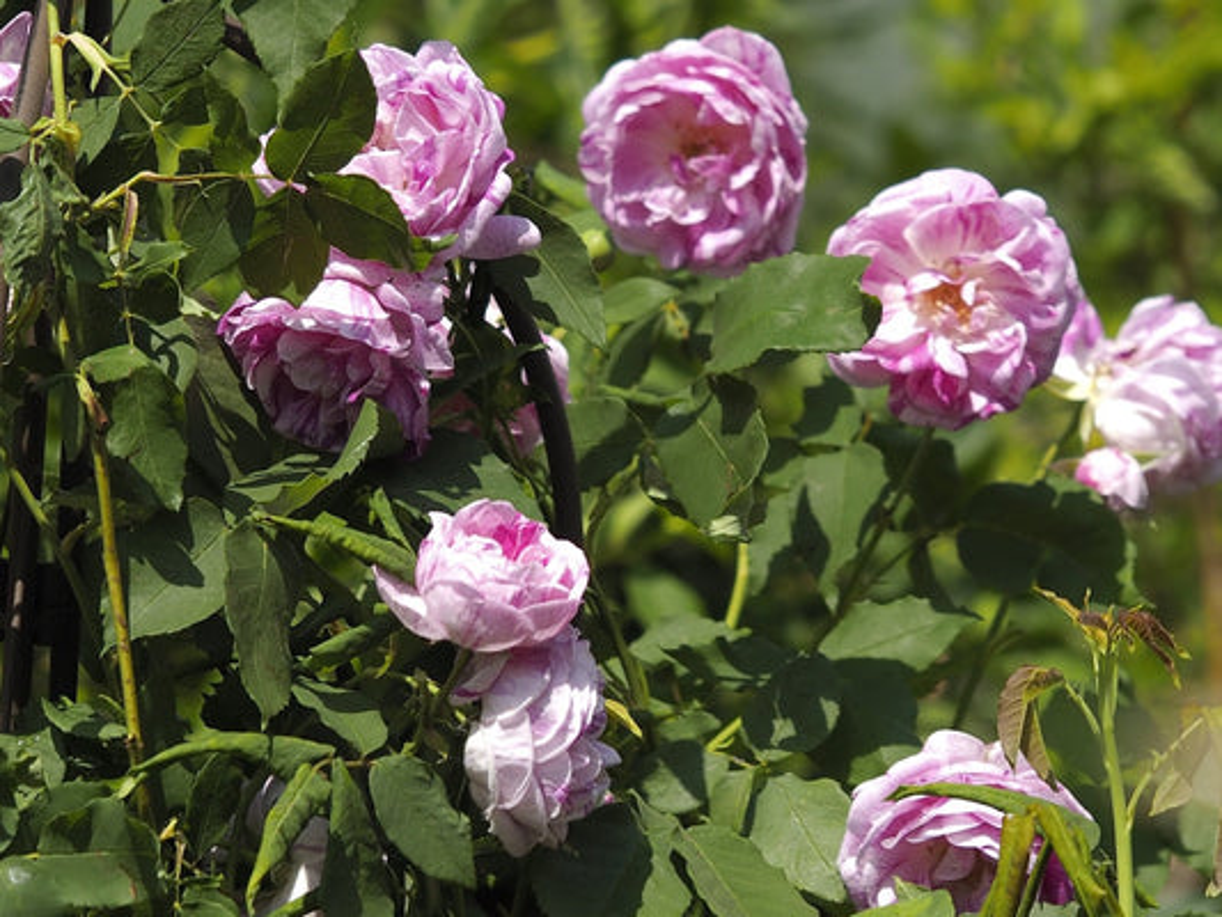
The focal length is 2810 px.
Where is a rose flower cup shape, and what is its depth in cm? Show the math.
Location: (959, 296)
Edge pixels: (952, 427), (961, 170)
Size in pixels = √((961 − 952)² + (427 − 170)²) = 257 px
Physical size ≈ 8.4 cm
Depth = focal length × physical size ÷ size in pixels = 2810 × 8.4 ÷ 257 = 91.8 cm
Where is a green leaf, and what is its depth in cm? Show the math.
Location: (260, 617)
Edge pixels: (246, 526), (271, 716)
Size in pixels = √((271 − 246)² + (716 − 526)²) = 192 px
Physical size ≈ 5.2 cm
Depth = focal length × physical size ÷ size in pixels = 2810 × 5.2 ÷ 192 = 76.1 cm
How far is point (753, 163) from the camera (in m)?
0.946
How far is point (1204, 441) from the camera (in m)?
1.012
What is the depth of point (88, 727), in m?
0.789
